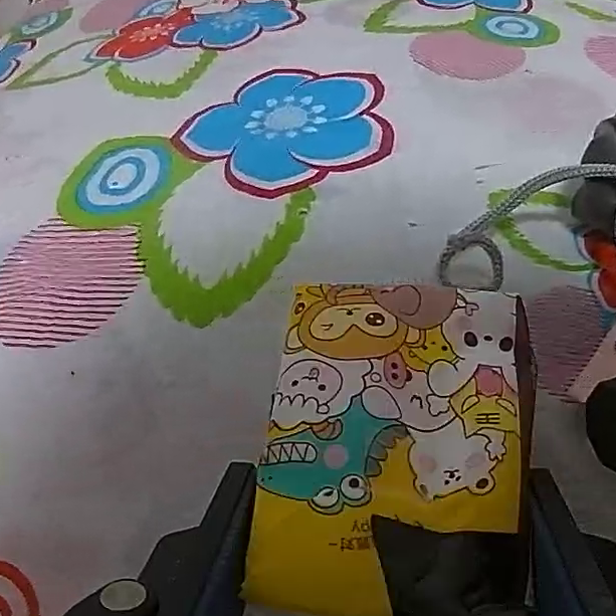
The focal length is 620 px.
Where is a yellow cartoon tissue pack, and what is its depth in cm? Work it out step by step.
Position in the image: (390, 476)
Edge pixels: (265, 442), (527, 465)
Apparent size = sqrt((527 - 265)^2 + (465 - 442)^2) = 263 px
Actual size ≈ 4.7 cm
Distance = focal length * actual size / apparent size = 620 * 4.7 / 263 = 11.1 cm
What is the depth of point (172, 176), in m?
0.208
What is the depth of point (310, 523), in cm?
9.6
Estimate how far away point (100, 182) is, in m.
0.207
